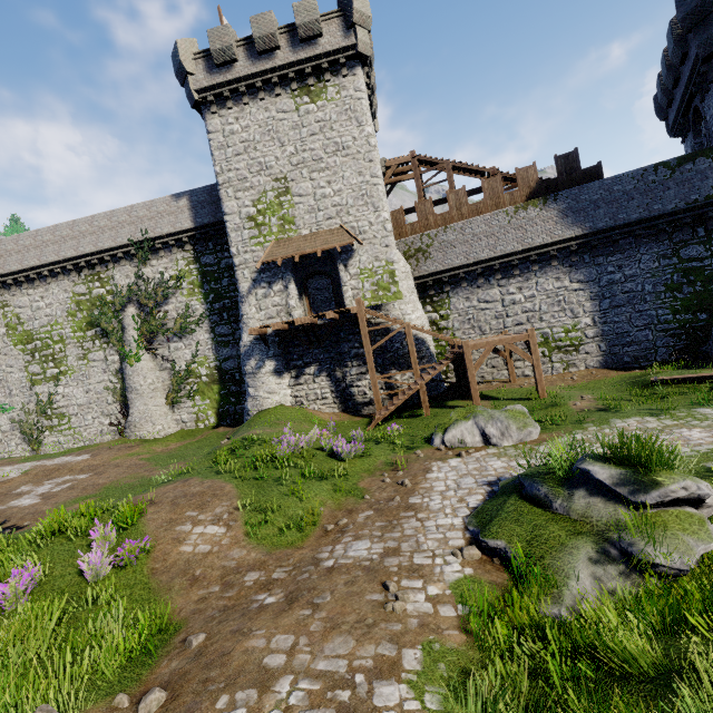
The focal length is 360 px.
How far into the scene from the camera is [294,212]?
21.1 m

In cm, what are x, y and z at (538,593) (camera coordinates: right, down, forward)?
(272, 354, 533)

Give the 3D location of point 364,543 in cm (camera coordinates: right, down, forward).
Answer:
(18, 400, 763)

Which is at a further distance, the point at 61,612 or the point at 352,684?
the point at 61,612

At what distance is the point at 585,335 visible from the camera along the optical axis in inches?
792

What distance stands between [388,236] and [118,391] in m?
22.0

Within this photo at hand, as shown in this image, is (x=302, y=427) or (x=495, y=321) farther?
(x=495, y=321)

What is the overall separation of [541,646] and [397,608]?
6.53ft

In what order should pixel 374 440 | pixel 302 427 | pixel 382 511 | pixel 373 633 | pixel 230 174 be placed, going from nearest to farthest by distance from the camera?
pixel 373 633 < pixel 382 511 < pixel 374 440 < pixel 302 427 < pixel 230 174

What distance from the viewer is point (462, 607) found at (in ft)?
17.3

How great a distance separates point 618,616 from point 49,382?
34.4 meters

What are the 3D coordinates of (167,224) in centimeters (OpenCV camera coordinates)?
(-1303, -911, 2459)

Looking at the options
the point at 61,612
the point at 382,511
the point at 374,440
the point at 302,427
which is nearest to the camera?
the point at 61,612

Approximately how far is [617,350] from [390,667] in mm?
21142

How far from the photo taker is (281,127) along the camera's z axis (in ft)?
68.9

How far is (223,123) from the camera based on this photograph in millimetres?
21344

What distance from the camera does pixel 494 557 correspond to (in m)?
6.53

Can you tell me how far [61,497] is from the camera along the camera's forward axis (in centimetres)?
1554

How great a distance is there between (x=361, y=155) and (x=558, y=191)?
11.3 metres

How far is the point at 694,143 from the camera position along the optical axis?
814 inches

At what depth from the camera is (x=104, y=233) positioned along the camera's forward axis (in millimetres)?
25109

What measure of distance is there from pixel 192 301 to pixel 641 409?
84.7ft
